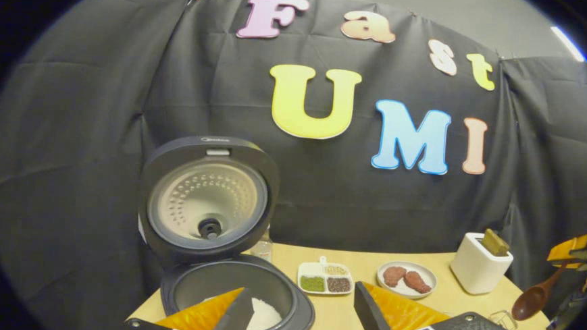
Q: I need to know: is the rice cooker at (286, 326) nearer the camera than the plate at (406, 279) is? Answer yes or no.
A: Yes
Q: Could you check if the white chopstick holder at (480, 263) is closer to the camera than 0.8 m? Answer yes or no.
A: Yes
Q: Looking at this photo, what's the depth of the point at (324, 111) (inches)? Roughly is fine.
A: Roughly 31 in
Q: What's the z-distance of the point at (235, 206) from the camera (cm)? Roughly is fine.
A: Roughly 37 cm
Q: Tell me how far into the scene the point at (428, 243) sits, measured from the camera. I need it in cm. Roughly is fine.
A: Roughly 82 cm
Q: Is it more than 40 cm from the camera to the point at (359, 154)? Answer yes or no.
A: Yes
